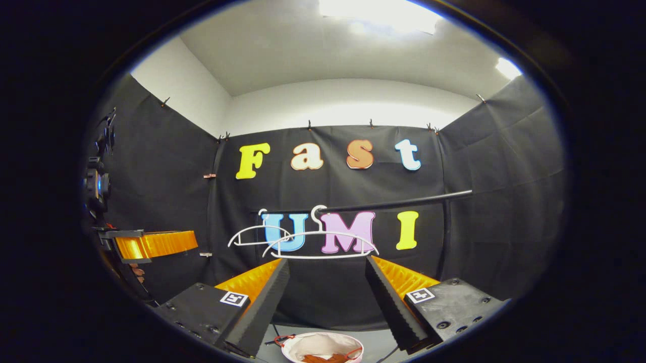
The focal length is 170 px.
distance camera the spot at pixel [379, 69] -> The spot at pixel [379, 69] sits 162.0 cm from the camera.
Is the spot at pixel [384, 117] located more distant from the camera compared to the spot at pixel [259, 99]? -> nope
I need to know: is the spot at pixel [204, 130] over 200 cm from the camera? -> nope
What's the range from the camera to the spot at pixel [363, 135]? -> The spot at pixel [363, 135] lies at roughly 119.6 cm from the camera.
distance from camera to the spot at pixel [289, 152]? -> The range from the camera to the spot at pixel [289, 152] is 116.5 cm.
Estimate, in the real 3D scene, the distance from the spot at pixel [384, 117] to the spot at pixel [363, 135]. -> The spot at pixel [384, 117] and the spot at pixel [363, 135] are 69.1 cm apart.
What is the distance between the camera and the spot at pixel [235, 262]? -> The scene depth at the spot at pixel [235, 262] is 95.0 cm.
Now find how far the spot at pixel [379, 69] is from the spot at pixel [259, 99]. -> The direct distance between the spot at pixel [259, 99] and the spot at pixel [379, 69] works out to 180.2 cm.
